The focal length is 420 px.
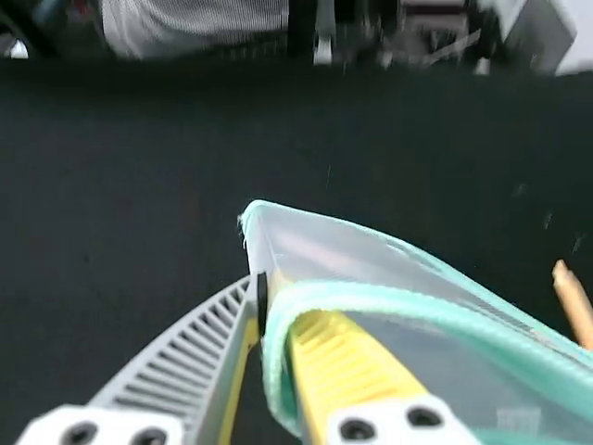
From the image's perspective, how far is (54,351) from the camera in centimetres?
30.7

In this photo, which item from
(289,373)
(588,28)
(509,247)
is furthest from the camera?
(588,28)

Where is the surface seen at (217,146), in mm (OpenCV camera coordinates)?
(-70, -71, 424)

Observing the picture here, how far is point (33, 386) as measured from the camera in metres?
0.29

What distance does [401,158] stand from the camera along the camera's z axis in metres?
0.42

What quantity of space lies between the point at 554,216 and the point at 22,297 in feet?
1.51

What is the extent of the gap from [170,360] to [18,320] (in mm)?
292

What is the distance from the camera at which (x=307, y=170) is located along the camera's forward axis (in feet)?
1.35

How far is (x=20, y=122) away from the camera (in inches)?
17.03

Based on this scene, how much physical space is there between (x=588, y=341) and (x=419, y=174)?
0.632 feet

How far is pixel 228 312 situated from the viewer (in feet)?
0.36

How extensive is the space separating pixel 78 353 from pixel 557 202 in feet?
1.41

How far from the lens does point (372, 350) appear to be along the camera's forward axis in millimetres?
93

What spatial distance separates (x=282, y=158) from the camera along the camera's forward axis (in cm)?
41.8

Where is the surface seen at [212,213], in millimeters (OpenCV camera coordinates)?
(-66, -3, 379)

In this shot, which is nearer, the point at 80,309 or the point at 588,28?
the point at 80,309

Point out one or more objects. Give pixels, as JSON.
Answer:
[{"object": "pouch", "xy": [398, 279]}]

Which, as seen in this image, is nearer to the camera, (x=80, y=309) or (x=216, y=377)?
(x=216, y=377)
